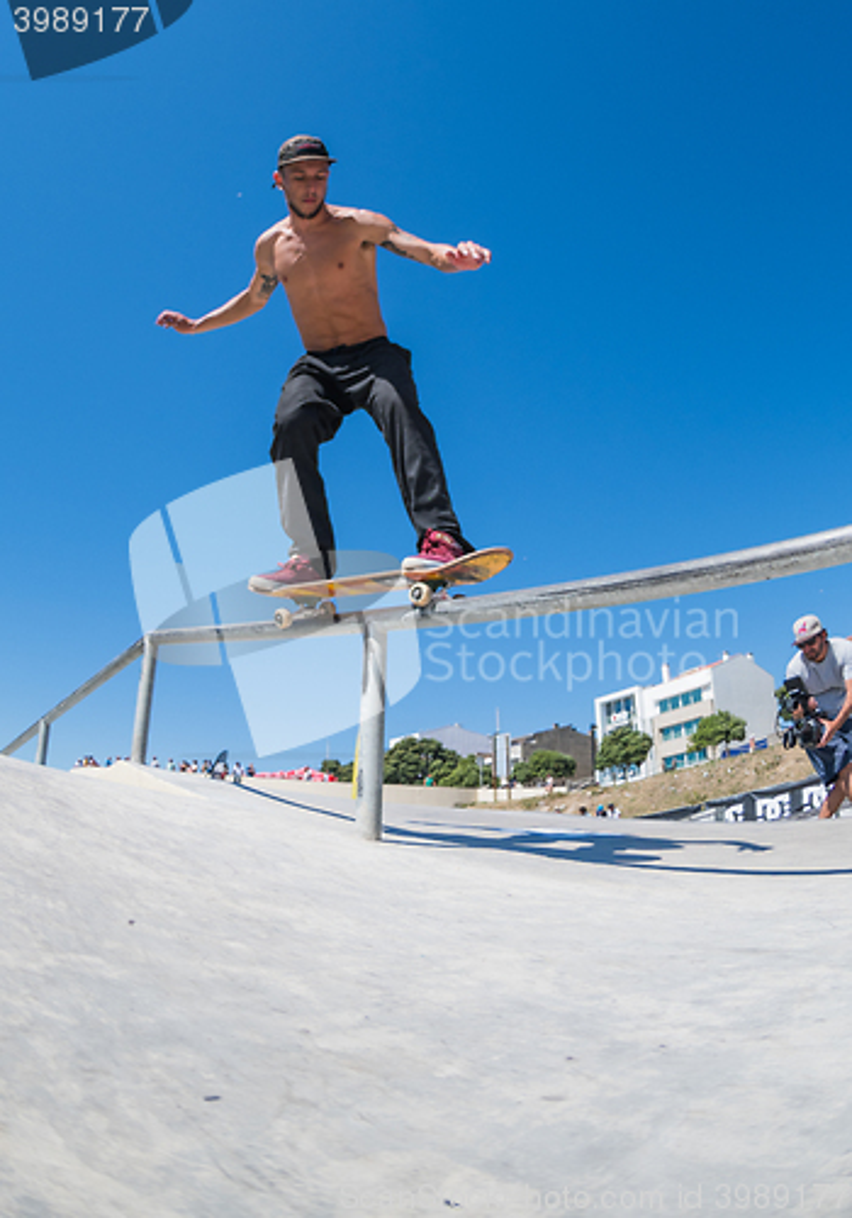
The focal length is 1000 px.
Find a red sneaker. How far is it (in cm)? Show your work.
Location: (286, 576)
Edge pixels: (249, 585), (315, 568)
Size in pixels = √((315 − 249)² + (585 − 568)²) = 68 px
Real size ≈ 22.3 cm
Depth = focal length × real size ÷ size in pixels = 1000 × 22.3 ÷ 68 = 327.9 cm
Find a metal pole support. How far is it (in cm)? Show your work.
Location: (373, 732)
Edge pixels: (371, 839), (373, 627)
Size in pixels = √((373 − 371)² + (839 − 627)²) = 212 px
Real size ≈ 60.3 cm
Depth = focal length × real size ÷ size in pixels = 1000 × 60.3 ÷ 212 = 284.4 cm
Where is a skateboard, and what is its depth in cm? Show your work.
Location: (390, 580)
Edge pixels: (261, 595), (509, 561)
Size in pixels = √((509 − 261)² + (595 − 561)²) = 250 px
Real size ≈ 75.9 cm
Depth = focal length × real size ÷ size in pixels = 1000 × 75.9 ÷ 250 = 303.6 cm
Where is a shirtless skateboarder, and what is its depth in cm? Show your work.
Location: (339, 361)
Edge pixels: (310, 137), (407, 566)
Size in pixels = √((407 − 310)² + (566 − 137)²) = 440 px
Real size ≈ 146.8 cm
Depth = focal length × real size ÷ size in pixels = 1000 × 146.8 ÷ 440 = 333.6 cm
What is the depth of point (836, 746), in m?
4.206
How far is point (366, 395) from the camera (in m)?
3.290
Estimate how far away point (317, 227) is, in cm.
338.0
